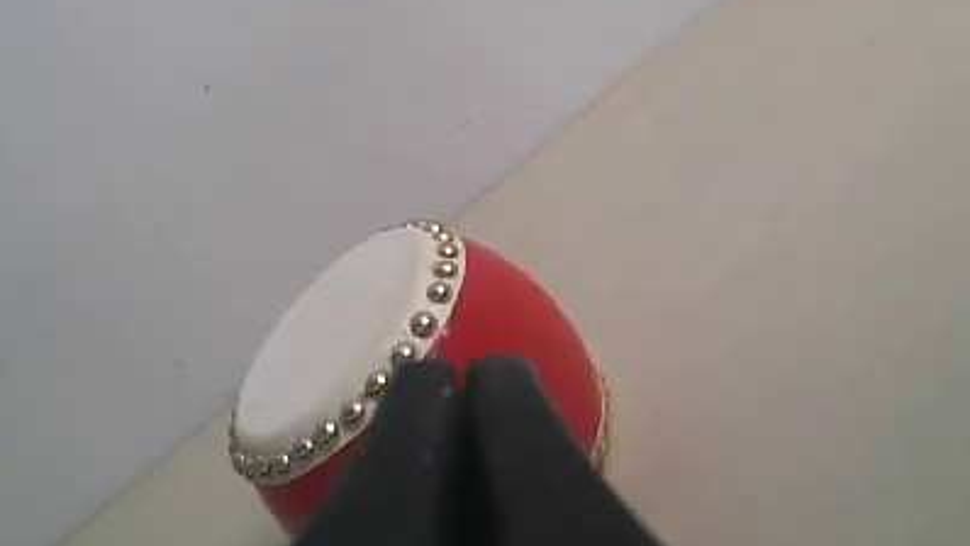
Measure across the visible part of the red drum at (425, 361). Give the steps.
Actual size ≈ 13.5 cm
Edges: (236, 404), (571, 328)
Apparent size = √((571 - 236)² + (404 - 328)²) = 344 px
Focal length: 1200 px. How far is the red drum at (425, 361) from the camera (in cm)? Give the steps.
Distance = focal length · actual size / apparent size = 1200 · 13.5 / 344 = 47.1 cm
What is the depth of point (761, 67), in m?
0.589
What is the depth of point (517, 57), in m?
0.683
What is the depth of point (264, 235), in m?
0.725
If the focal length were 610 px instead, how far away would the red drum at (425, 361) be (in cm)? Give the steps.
Distance = focal length · actual size / apparent size = 610 · 13.5 / 344 = 23.9 cm
